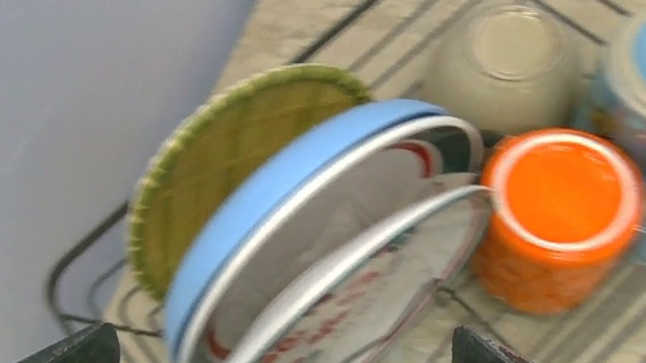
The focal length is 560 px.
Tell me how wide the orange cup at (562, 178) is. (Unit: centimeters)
7.2 centimeters

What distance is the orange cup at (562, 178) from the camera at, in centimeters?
29.8 centimeters

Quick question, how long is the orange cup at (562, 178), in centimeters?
11.1 centimeters

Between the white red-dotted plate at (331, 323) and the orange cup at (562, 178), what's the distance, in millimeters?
146 millimeters

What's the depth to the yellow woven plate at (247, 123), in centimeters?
29.1 centimeters

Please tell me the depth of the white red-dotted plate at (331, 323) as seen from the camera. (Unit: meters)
0.284 meters

